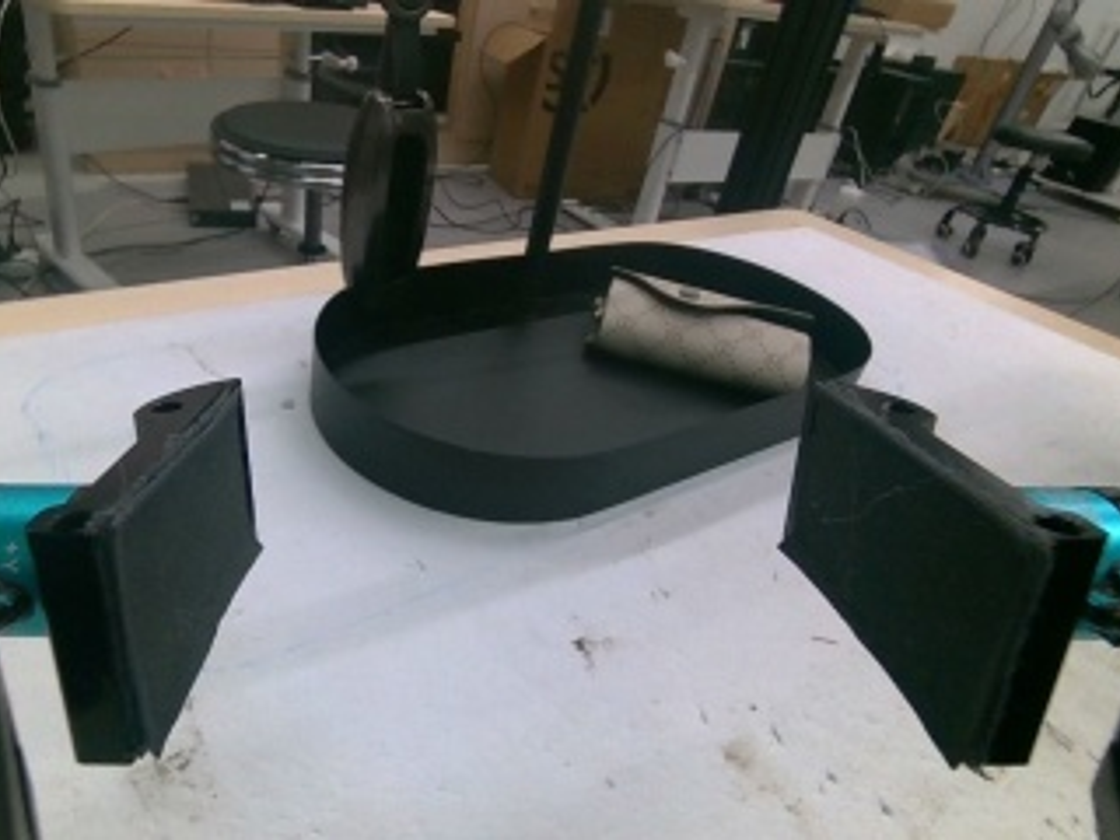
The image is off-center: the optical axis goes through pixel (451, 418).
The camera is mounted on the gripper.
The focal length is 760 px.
position of the wallet wrt camera, x right, y down, z forward, units centimetres?
Answer:
[13.5, -3.8, 37.2]
